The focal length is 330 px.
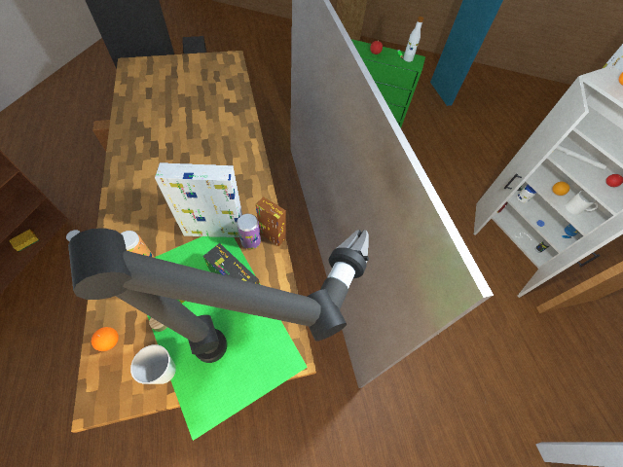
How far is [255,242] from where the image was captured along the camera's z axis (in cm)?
107.1

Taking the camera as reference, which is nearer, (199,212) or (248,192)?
(199,212)

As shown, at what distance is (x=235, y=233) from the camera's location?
1.10 meters

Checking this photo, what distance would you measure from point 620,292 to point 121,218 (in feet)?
8.76

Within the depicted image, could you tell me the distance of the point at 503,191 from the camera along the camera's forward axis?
6.105ft

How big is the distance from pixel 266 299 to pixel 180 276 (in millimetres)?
140

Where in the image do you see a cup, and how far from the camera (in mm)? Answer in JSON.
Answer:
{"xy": [153, 366], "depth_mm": 878}

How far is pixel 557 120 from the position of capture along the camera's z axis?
1.52m

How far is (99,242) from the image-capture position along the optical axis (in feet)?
1.41

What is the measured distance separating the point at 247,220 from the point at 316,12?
86.7 centimetres

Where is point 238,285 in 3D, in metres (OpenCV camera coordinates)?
(-0.117, 0.083, 0.521)

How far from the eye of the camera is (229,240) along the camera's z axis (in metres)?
1.11

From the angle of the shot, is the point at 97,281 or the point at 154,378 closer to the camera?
the point at 97,281

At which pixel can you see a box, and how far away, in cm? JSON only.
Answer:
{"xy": [201, 197], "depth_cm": 93.7}

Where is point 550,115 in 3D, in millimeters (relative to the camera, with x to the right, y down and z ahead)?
(1174, -581, 1604)

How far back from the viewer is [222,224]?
1051mm

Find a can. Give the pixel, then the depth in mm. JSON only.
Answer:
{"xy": [248, 231], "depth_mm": 999}

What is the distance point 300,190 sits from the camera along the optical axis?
2218 millimetres

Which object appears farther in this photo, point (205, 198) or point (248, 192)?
point (248, 192)

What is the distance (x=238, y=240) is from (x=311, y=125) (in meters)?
0.82
